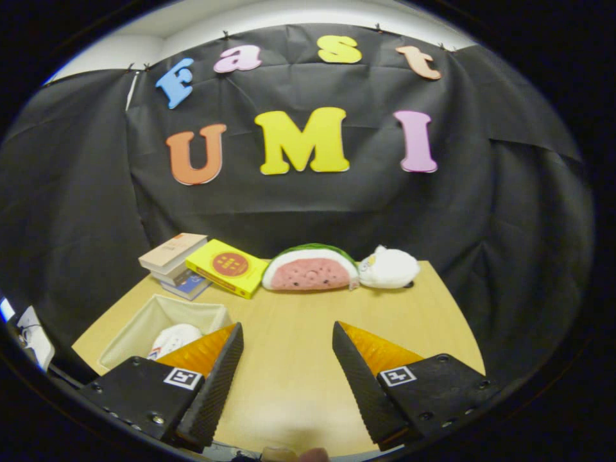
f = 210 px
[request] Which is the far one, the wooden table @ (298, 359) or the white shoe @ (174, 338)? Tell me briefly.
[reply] The wooden table, by depth.
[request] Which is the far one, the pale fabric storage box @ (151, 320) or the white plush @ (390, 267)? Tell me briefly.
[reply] The white plush, by depth.
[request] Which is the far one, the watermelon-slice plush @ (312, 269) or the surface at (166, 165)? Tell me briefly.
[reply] The surface at (166, 165), by depth.
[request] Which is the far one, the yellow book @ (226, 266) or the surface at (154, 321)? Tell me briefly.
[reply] The yellow book @ (226, 266), by depth.
